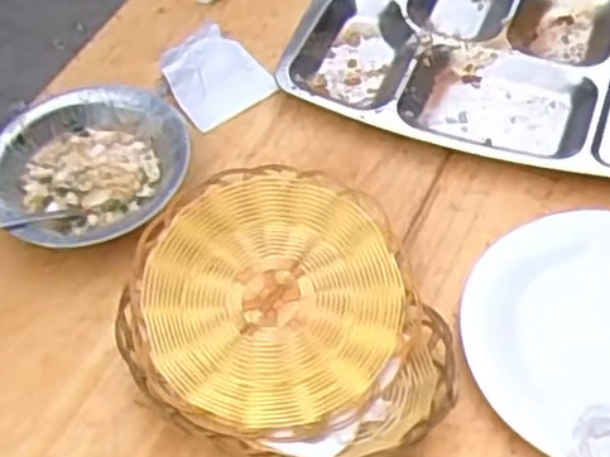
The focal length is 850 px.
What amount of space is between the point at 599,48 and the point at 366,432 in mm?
466

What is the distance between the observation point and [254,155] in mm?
792

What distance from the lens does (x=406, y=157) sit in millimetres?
771

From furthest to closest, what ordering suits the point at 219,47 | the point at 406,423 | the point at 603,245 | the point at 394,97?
the point at 219,47, the point at 394,97, the point at 603,245, the point at 406,423

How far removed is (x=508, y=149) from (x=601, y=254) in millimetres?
132

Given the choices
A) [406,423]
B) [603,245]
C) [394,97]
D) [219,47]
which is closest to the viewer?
[406,423]

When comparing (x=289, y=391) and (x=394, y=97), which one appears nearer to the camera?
(x=289, y=391)

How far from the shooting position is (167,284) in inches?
25.12

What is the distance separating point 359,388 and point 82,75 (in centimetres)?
46.6

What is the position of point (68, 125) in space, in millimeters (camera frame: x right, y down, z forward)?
(-222, -97, 800)

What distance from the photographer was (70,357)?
0.675 m

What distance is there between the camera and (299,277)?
2.097 ft

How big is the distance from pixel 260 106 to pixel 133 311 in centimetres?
27.0

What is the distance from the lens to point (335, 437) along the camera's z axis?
0.585m

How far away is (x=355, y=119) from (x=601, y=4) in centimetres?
28.9

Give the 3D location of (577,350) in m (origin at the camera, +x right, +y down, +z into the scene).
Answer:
(0.200, 0.089, 0.624)

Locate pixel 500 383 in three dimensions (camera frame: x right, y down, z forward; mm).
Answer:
(139, 110, 606)

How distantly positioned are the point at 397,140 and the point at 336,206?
14.6 cm

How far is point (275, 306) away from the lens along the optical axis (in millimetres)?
629

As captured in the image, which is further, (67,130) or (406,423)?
(67,130)

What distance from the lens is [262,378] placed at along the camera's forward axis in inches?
24.11

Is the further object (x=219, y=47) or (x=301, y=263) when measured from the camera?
(x=219, y=47)

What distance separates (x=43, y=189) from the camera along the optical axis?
2.492 feet
